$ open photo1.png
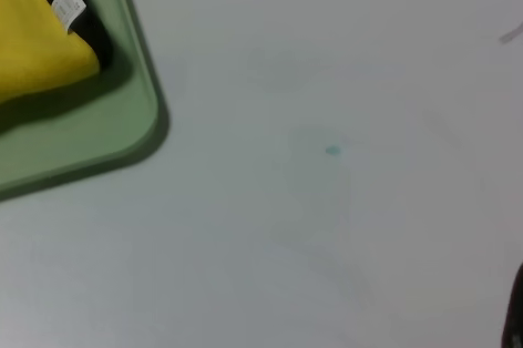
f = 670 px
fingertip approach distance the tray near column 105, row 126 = 12.3 inches
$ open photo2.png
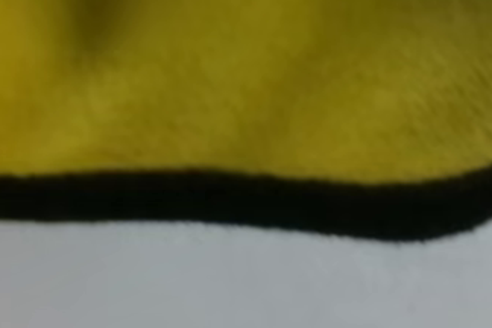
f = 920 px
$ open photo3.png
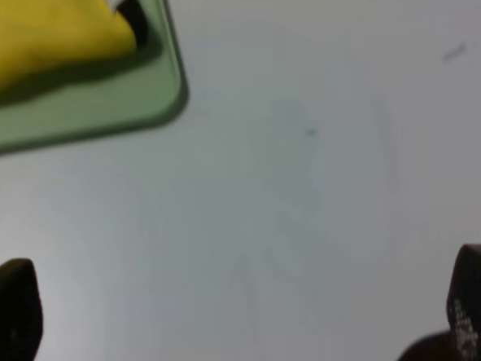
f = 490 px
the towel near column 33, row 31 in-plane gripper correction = left 5.9 inches, up 0.9 inches
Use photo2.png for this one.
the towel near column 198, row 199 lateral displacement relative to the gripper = left 1.0 inches
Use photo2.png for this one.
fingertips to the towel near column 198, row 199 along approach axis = 1.9 inches
